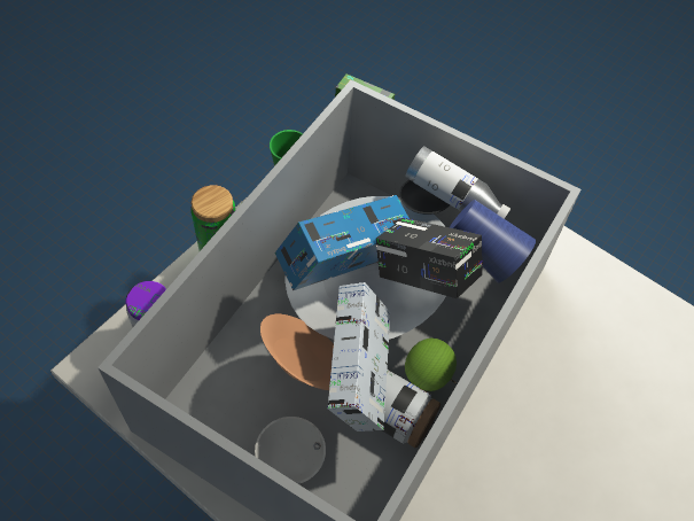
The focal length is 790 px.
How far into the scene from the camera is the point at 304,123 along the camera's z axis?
2437 mm

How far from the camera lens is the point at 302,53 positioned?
2601mm

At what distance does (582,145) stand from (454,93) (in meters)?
0.430

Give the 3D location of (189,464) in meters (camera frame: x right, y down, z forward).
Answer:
(-0.220, 0.284, 1.110)

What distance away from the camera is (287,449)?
1158 millimetres

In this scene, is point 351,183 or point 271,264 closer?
point 271,264

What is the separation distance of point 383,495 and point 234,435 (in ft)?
0.769

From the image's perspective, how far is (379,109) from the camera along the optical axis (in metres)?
1.268

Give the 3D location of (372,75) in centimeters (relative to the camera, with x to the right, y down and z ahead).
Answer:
(8.2, -59.9, 256.1)

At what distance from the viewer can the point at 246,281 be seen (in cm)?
125.7

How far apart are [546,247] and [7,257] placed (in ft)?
5.145

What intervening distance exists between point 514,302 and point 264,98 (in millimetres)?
1608

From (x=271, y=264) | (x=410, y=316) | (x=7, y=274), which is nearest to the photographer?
(x=410, y=316)

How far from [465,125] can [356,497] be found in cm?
157.2

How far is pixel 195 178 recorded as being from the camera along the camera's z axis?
2.304m

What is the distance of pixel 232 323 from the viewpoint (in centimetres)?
127.0

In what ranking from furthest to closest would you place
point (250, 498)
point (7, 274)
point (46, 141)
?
point (46, 141) → point (7, 274) → point (250, 498)

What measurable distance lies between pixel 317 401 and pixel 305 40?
1.715 meters

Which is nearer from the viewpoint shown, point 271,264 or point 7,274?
point 271,264

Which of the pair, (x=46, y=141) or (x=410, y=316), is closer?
(x=410, y=316)

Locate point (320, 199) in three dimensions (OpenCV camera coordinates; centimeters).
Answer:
(-4.6, -10.7, 138.3)

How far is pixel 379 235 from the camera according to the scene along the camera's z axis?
1.113 meters

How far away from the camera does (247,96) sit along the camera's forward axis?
97.87 inches
